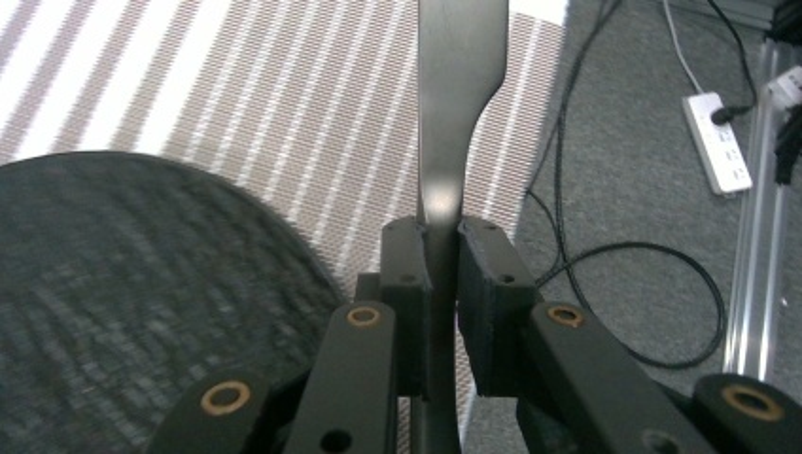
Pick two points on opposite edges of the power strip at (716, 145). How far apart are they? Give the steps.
Physical span ≈ 23.4 cm
Edges: (697, 94), (734, 192)
Span in the image = √((734 - 697)² + (192 - 94)²) = 105 px
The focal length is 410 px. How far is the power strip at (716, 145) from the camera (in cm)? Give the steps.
Distance = focal length · physical span / span in the image = 410 · 23.4 / 105 = 91.4 cm
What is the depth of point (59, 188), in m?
0.149
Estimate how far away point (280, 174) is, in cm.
17.3
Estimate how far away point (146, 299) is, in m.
0.150
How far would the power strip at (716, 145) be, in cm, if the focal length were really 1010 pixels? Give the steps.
Distance = focal length · physical span / span in the image = 1010 · 23.4 / 105 = 225.1 cm
